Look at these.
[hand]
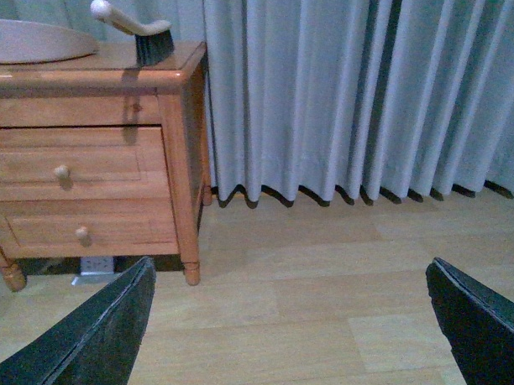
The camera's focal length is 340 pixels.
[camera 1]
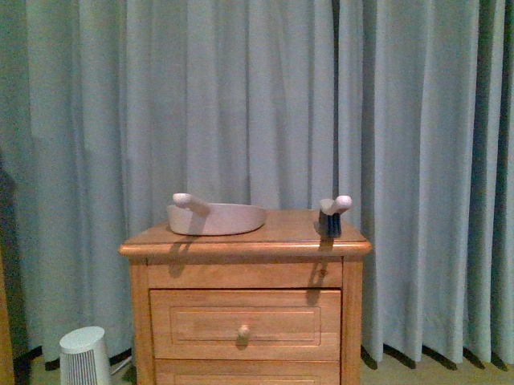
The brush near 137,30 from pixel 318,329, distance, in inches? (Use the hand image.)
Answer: 27 inches
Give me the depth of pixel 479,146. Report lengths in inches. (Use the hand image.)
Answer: That's 40 inches.
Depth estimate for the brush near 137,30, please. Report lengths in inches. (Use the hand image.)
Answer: I'd say 22 inches.
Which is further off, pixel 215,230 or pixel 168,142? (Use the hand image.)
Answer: The more distant is pixel 215,230.
